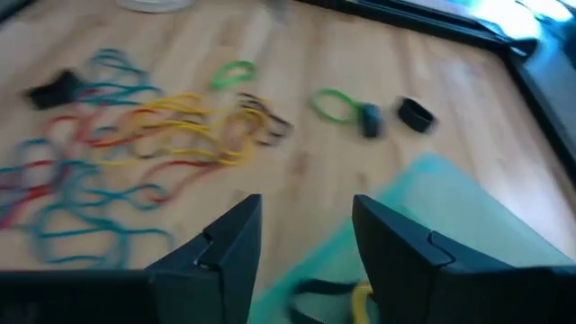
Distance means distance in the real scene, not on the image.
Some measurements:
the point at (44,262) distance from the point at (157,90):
7.7 inches
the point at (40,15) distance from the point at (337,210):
17.2 inches
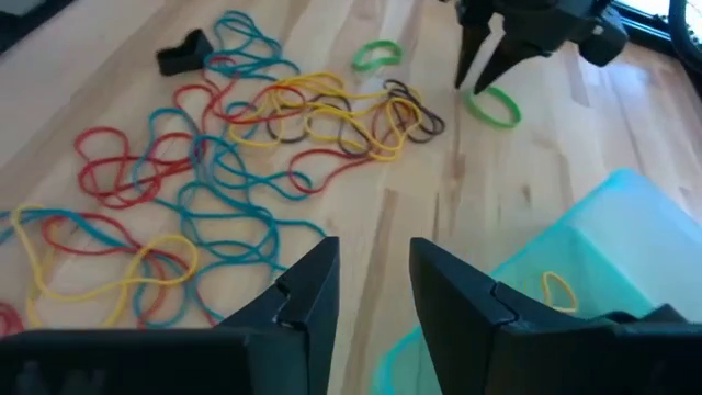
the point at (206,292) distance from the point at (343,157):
5.7 inches
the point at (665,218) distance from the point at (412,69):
11.2 inches
